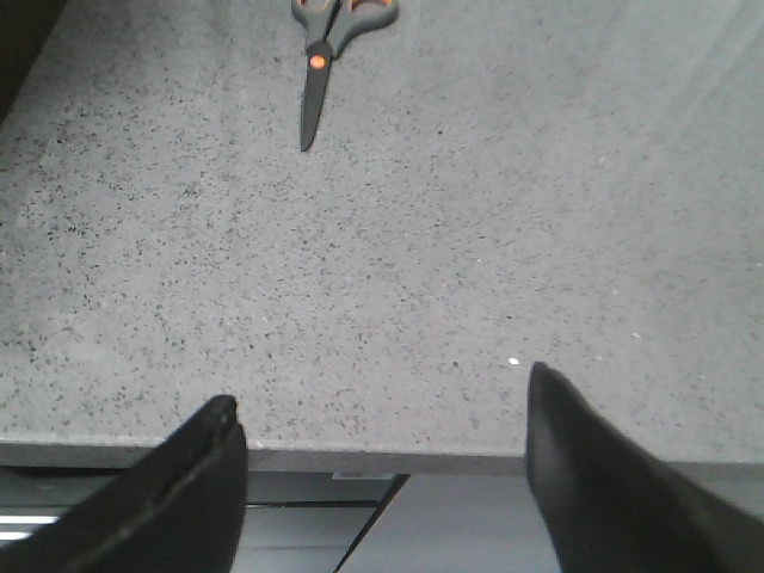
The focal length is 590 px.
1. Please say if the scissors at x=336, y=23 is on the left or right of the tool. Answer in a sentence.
To center on the scissors at x=336, y=23, the arm must translate left.
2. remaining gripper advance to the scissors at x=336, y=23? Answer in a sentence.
Ignoring sideways offset, the scissors at x=336, y=23 is ahead of the fingertips along the tool axis by 37.3 centimetres.
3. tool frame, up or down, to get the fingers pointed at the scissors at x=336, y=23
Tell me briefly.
Shift up.
